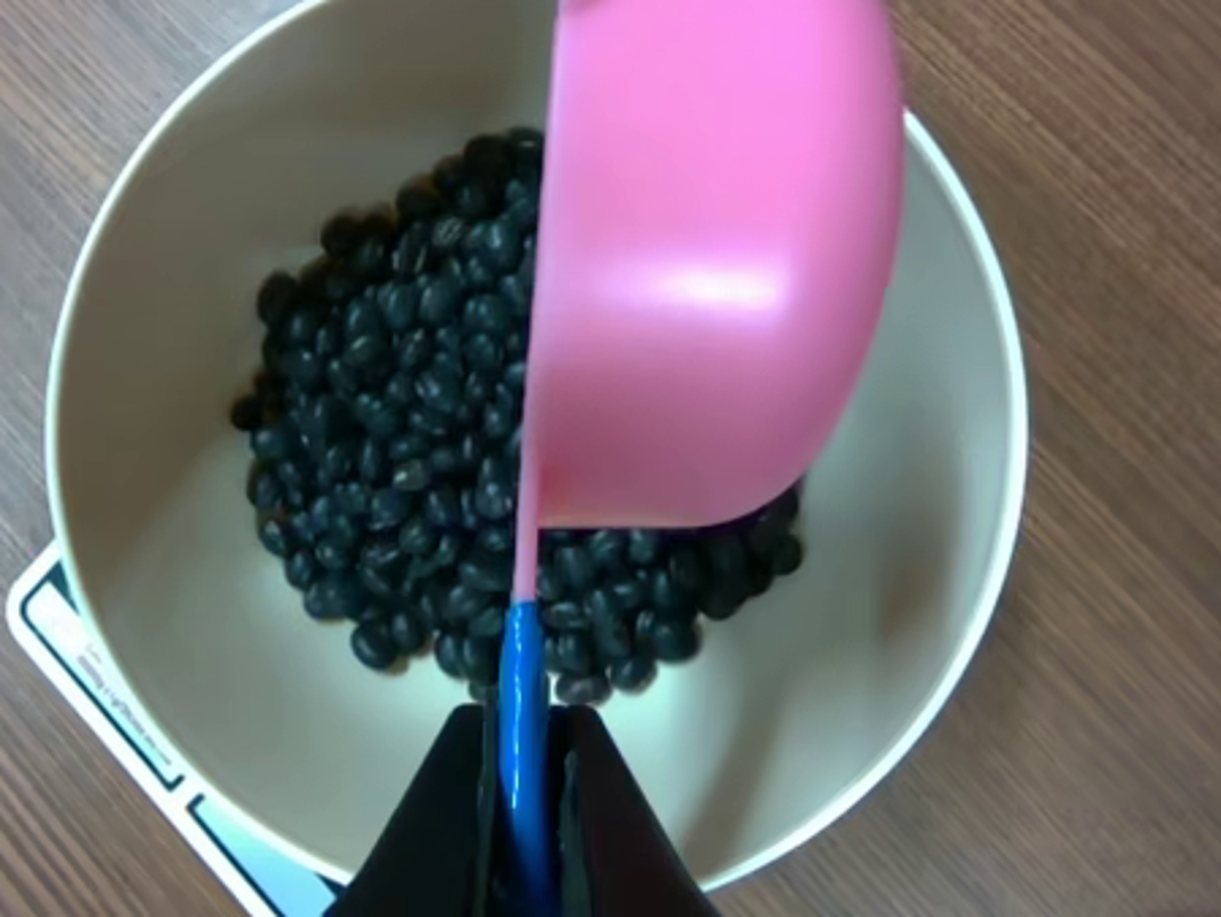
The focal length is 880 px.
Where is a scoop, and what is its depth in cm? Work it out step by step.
Position in the image: (728, 104)
Opposite edges: (527, 400), (835, 425)
Apparent size = sqrt((835 - 527)^2 + (425 - 400)^2) = 309 px
Physical size: about 3.4 cm
Distance from the camera = focal length * physical size / apparent size = 880 * 3.4 / 309 = 9.7 cm
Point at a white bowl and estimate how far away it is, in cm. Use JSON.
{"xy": [394, 66], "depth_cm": 17.5}
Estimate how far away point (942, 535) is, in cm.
15.4
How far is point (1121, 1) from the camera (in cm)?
24.8
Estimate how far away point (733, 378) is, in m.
0.09
